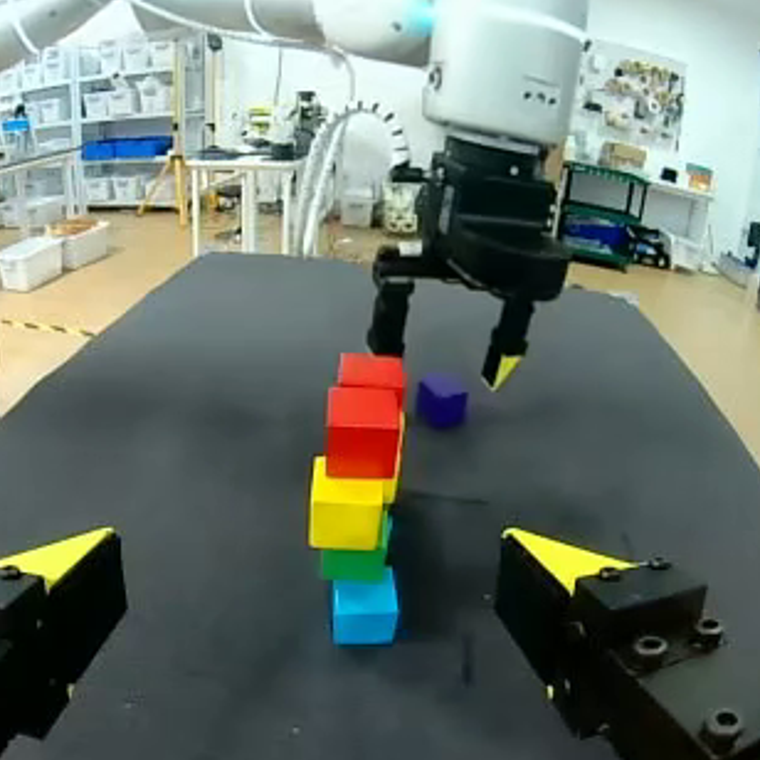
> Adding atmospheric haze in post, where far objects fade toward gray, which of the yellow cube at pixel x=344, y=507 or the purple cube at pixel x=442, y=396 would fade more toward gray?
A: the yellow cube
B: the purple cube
B: the purple cube
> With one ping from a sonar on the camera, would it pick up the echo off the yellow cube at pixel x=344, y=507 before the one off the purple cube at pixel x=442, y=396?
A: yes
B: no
A: yes
